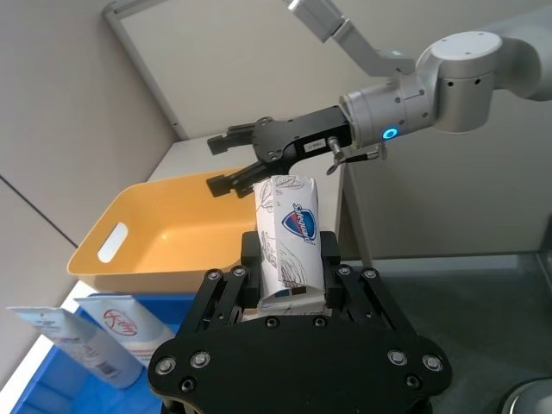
Input: Depth of the pack at 288,241 from the viewer?
1: 154mm
2: 289mm
Output: 1: 154mm
Input: Depth of the surface at 151,134 from the viewer?
1: 1456mm
2: 929mm
Output: 2: 929mm
Input: Depth of the surface at 465,209 from the viewer?
1: 1497mm
2: 2184mm
3: 703mm
4: 1026mm
Output: 4: 1026mm
